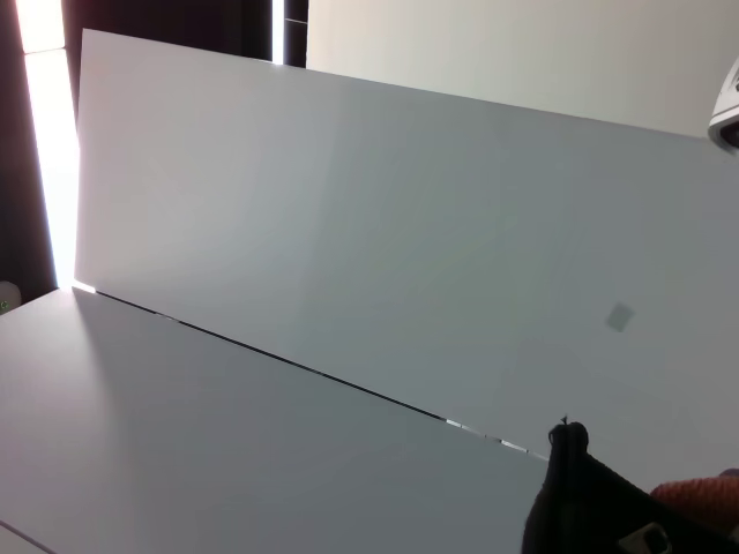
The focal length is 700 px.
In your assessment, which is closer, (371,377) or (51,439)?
(51,439)

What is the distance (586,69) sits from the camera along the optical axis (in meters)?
1.382

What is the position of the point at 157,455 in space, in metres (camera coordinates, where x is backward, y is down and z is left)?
(-0.755, 0.187, 0.217)

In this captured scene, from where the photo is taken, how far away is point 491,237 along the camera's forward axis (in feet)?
2.475

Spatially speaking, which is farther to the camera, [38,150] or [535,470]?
[38,150]

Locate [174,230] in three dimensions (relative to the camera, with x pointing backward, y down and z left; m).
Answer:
(-0.962, -0.068, 0.255)

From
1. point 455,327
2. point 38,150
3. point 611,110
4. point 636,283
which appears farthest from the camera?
point 38,150

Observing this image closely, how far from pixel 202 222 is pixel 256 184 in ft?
0.359

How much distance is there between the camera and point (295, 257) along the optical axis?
34.76 inches

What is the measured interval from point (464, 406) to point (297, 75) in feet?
1.414

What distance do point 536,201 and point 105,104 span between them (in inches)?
23.25

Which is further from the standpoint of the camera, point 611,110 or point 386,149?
point 611,110

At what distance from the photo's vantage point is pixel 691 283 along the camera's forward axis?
677mm

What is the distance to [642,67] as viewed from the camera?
132.2cm

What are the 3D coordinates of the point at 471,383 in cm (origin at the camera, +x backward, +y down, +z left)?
(-81.7, 12.1, -12.8)

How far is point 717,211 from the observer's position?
64.9 centimetres

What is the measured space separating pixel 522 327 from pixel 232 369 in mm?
377

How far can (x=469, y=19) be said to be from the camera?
1471mm

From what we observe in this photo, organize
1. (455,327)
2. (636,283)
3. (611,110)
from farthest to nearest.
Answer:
(611,110) → (455,327) → (636,283)

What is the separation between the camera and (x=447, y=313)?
2.644 ft

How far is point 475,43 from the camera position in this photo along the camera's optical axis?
4.905ft

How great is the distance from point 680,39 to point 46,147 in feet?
6.922

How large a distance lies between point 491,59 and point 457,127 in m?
0.832
